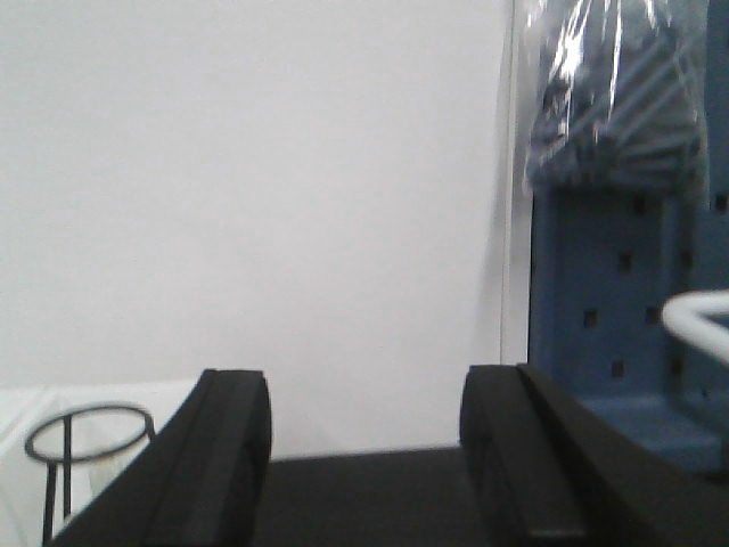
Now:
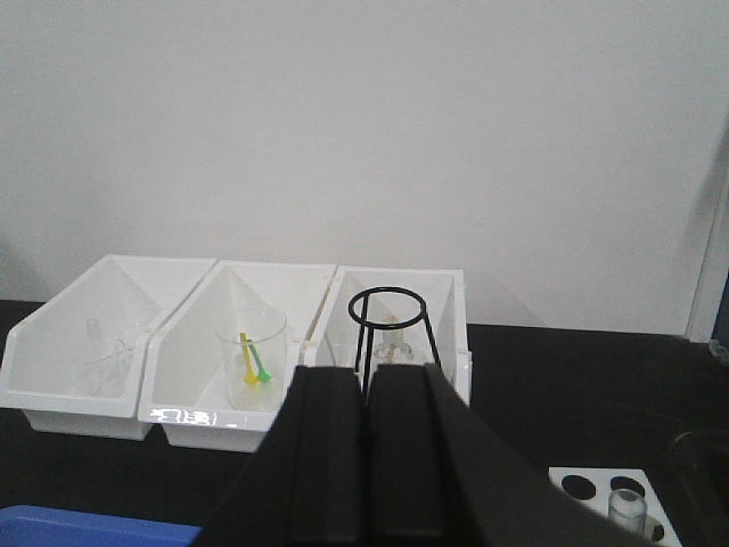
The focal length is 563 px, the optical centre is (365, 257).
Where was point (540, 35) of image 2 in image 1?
[292, 100]
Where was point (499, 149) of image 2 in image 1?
[263, 228]
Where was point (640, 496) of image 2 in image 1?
out of view
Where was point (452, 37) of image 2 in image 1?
[194, 99]
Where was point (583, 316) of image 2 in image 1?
[386, 429]
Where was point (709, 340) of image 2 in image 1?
hidden
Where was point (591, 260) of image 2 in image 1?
[384, 356]
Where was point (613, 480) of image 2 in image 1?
out of view
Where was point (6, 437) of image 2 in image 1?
out of view
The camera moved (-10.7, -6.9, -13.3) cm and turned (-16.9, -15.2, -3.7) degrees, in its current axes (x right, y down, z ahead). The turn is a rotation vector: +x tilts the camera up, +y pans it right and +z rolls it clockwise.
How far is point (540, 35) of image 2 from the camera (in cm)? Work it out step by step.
Match in image 1: (292, 100)
Lens distortion: small
Without the rotation = (292, 100) rotated by (16.9, 15.2, 3.7) degrees = (461, -103)
Disparity in y = -103 − 35 = -138 px
Pixels from centre = -103 − 257 = -360 px
Depth = (focal length × move down − pixels from centre × move ahead) ÷ disparity = (563 × (-6.9) − (-360) × (-13.3)) ÷ (-138) = (-3884.7 − 4788) ÷ (-138) = -8672.7 ÷ (-138) = 62.8 cm
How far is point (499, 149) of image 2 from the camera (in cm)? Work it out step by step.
Match in image 1: (263, 228)
Lens distortion: small
Without the rotation = (263, 228) rotated by (16.9, 15.2, 3.7) degrees = (421, 52)
Disparity in y = 52 − 149 = -97 px
Pixels from centre = 52 − 257 = -205 px
Depth = (focal length × move down − pixels from centre × move ahead) ÷ disparity = (563 × (-6.9) − (-205) × (-13.3)) ÷ (-97) = (-3884.7 − 2726.5) ÷ (-97) = -6611.2 ÷ (-97) = 68.2 cm
